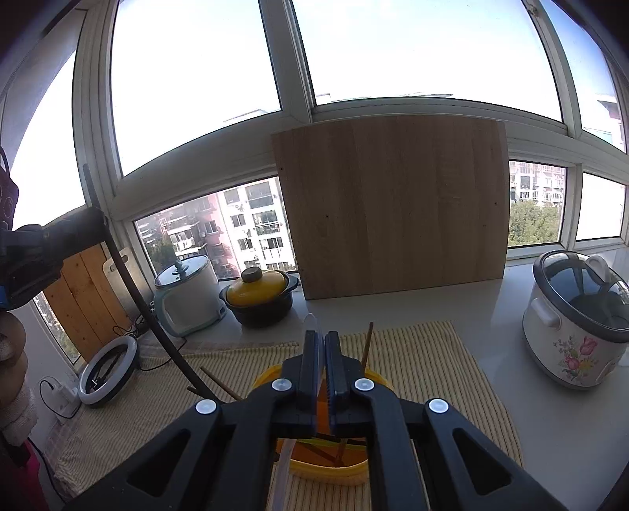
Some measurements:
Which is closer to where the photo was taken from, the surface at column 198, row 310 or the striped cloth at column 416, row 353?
the striped cloth at column 416, row 353
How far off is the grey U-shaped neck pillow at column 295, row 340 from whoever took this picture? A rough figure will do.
The camera can't see the grey U-shaped neck pillow from here.
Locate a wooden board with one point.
column 393, row 204
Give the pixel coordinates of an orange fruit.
This image doesn't seem to have an orange fruit in it.
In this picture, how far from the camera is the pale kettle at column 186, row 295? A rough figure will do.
0.52 metres
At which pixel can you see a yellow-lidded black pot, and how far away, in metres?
column 259, row 300, 0.50 metres
